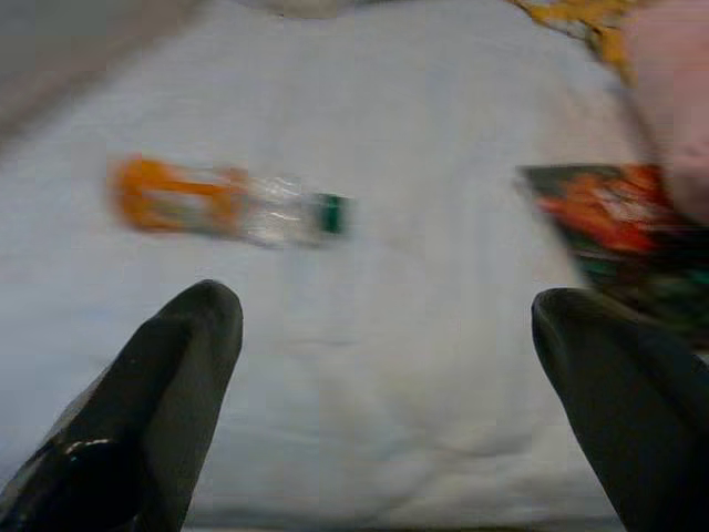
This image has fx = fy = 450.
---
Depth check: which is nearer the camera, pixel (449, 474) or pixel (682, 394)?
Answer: Pixel (682, 394)
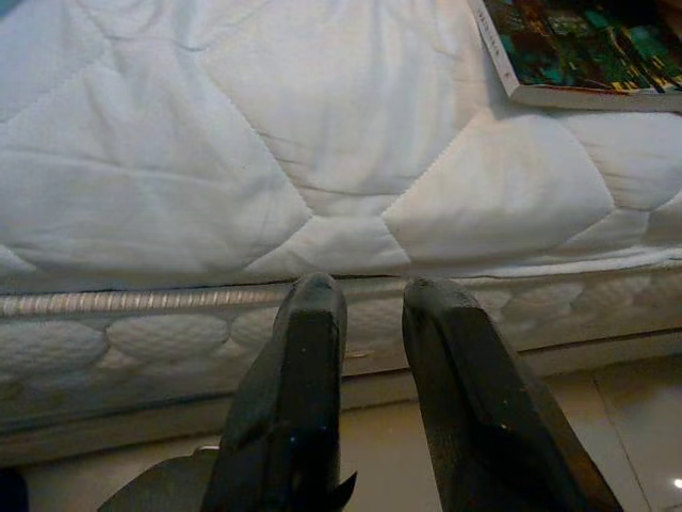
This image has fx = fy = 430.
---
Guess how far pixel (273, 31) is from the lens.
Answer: 8.0 inches
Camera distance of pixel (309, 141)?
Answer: 8.0 inches
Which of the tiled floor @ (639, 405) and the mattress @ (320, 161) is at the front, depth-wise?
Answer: The mattress
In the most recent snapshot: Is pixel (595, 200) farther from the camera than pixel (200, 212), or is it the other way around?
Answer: Pixel (595, 200)
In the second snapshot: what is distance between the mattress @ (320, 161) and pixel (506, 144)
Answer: 4.1 inches
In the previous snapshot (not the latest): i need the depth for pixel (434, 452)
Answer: 10.6 inches
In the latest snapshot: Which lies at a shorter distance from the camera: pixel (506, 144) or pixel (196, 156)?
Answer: Pixel (196, 156)
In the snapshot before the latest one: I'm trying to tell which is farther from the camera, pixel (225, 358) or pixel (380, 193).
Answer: Pixel (380, 193)
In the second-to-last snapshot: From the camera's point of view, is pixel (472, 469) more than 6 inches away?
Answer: Yes
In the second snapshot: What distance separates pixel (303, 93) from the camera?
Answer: 8.0 inches
